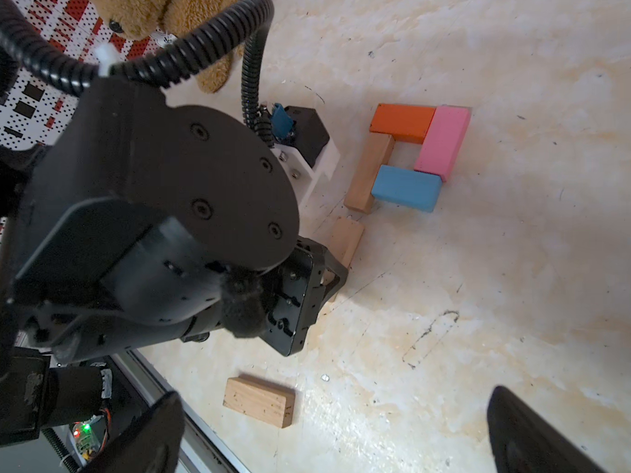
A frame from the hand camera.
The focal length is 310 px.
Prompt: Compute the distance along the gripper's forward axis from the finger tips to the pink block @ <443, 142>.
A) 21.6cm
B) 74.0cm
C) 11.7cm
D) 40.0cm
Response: A

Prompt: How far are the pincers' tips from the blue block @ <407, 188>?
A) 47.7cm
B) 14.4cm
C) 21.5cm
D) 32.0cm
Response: C

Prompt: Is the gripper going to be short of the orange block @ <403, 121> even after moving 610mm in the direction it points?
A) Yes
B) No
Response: B

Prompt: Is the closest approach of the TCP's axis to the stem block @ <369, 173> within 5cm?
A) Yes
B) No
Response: A

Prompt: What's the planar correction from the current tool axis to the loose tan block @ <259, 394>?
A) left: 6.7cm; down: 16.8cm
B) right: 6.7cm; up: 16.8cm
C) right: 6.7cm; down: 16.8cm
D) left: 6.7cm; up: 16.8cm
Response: A

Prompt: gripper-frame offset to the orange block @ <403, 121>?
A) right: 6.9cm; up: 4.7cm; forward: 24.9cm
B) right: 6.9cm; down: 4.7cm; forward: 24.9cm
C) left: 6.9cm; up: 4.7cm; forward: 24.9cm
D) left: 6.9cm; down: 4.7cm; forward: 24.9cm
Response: A

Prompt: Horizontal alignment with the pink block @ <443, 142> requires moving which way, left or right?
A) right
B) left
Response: A

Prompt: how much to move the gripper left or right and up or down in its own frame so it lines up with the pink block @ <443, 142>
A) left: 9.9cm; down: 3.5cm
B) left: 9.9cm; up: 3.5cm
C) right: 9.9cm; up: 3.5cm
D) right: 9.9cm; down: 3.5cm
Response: C

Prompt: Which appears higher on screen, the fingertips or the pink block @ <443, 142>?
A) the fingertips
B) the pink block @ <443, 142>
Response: B

